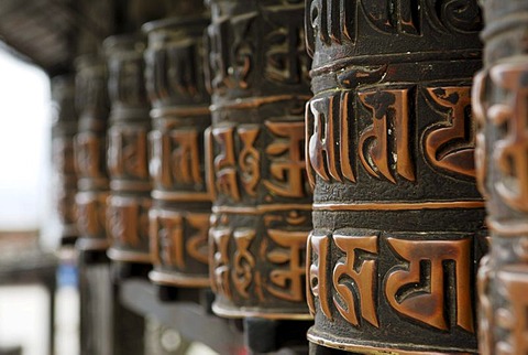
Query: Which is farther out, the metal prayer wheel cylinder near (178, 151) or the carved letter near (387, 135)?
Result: The metal prayer wheel cylinder.
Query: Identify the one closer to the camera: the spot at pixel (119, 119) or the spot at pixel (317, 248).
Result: The spot at pixel (317, 248).
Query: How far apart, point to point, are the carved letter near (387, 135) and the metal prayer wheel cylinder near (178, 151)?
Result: 2.2 ft.
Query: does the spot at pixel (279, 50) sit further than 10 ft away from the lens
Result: No.
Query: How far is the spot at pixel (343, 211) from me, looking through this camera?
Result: 4.0 ft.
